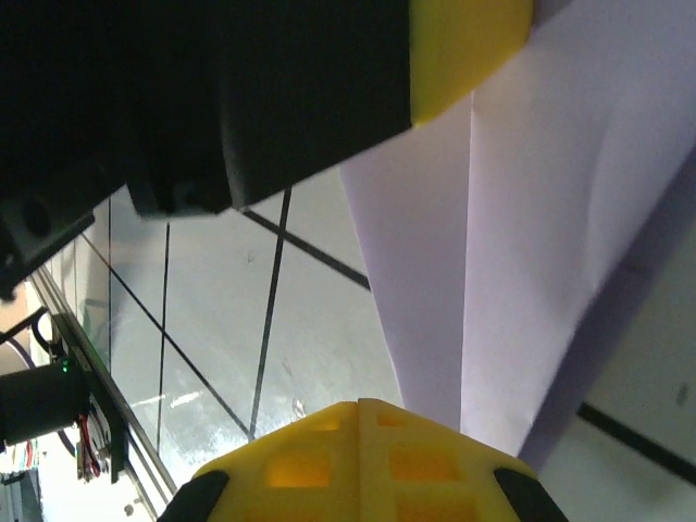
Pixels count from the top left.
Relative to the camera, the spot at (545,19) sits at a depth of 0.087 m.
Relative to the camera, the spot at (150,464) sits at a depth of 0.310 m.
Relative to the camera, the spot at (545,414) sits at a depth of 0.098 m.
Relative to the camera, the spot at (202,17) sits at a depth of 0.064 m.
Relative to the camera, the spot at (351,387) sits at a depth of 0.144 m.
Relative to the camera, the spot at (266,178) sits at a depth of 0.076 m.
The camera is separated from the spot at (419,76) by 0.070 m.
